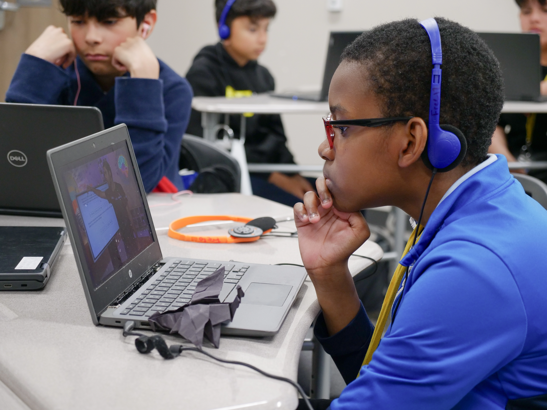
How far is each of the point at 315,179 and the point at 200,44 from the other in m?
1.69

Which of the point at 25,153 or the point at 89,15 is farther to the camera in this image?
the point at 89,15

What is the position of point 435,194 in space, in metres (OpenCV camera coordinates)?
(0.23, -0.02, 0.75)

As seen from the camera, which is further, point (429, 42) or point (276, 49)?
point (276, 49)

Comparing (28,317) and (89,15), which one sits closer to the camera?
(28,317)

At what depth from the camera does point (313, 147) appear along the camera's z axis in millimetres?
4117

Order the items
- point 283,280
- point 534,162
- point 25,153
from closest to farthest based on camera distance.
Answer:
point 283,280 → point 25,153 → point 534,162

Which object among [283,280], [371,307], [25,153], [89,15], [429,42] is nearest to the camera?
[429,42]

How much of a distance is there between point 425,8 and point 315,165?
1.38 meters

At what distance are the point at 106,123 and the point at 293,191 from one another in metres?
1.30

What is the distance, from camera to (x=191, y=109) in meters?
2.03

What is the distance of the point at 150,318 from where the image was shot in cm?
71

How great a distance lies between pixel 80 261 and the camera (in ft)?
2.29

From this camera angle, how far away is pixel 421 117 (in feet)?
2.31

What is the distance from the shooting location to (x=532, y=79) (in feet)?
8.27

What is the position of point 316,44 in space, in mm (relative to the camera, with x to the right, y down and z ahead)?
(316, -1187, 3898)

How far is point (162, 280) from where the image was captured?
0.86m

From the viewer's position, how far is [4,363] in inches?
25.0

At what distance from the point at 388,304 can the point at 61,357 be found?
0.52 meters

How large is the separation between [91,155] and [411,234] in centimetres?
54

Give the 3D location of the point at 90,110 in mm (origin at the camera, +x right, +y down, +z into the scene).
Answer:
(-382, -198, 1103)

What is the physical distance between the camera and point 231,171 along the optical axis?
5.74ft

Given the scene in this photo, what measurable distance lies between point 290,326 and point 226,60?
8.16 ft
